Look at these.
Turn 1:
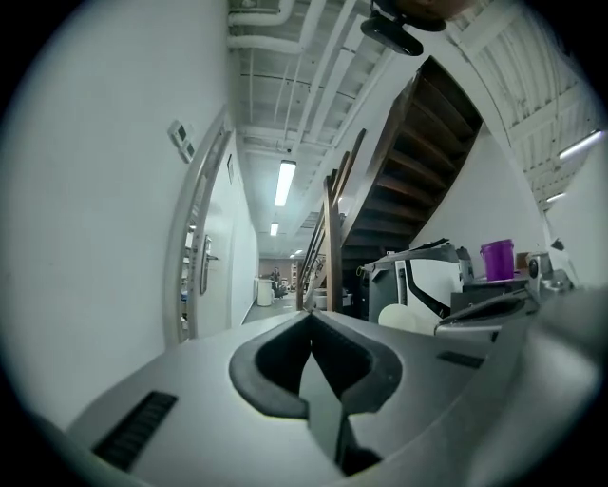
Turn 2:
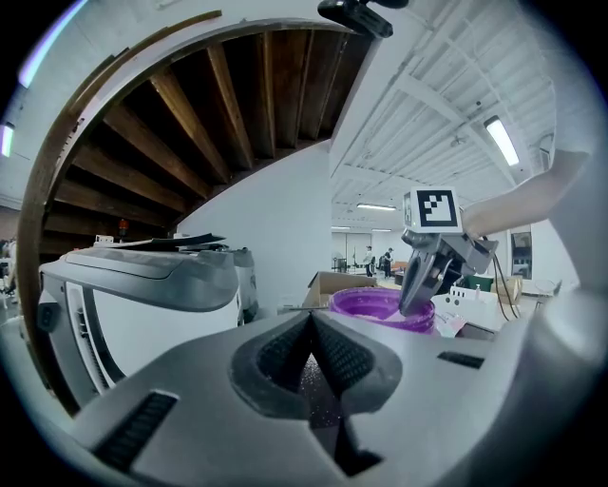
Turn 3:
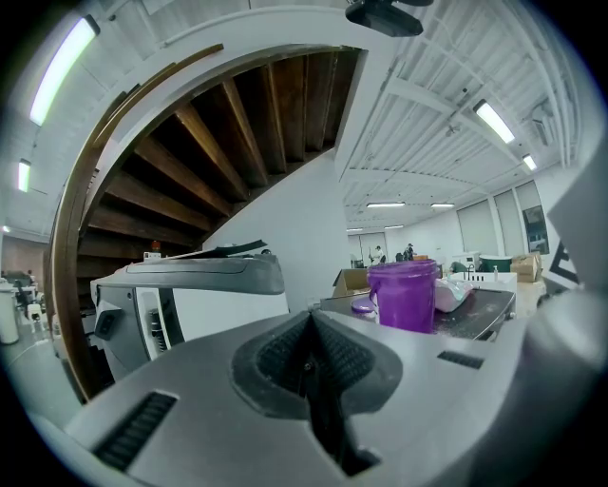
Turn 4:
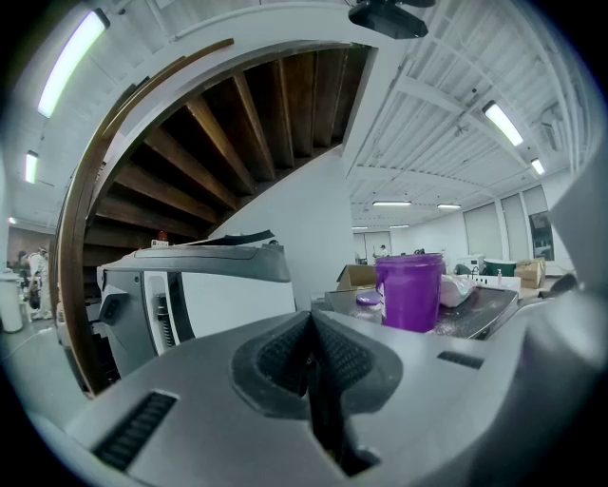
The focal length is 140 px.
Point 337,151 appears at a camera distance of 67.5 inches.
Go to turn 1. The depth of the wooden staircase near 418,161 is 48.9 inches.
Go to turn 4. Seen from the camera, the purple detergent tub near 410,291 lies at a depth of 9.4 inches.
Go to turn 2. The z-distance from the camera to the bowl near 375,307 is 10.7 inches.
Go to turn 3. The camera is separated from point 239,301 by 11.4 inches.
